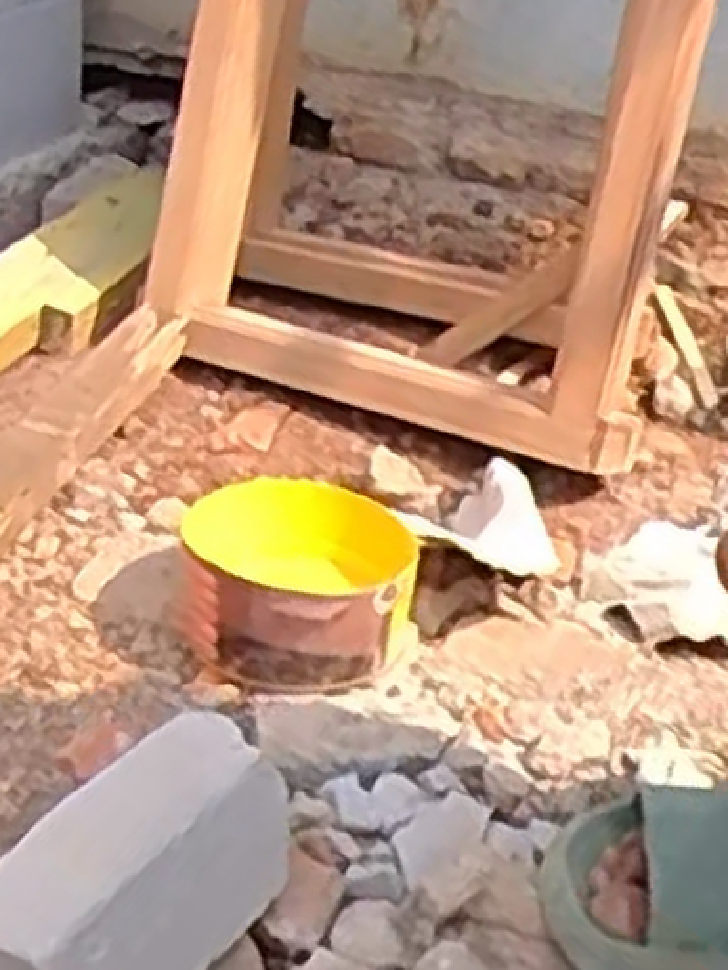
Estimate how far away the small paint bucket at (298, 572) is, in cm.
106.4
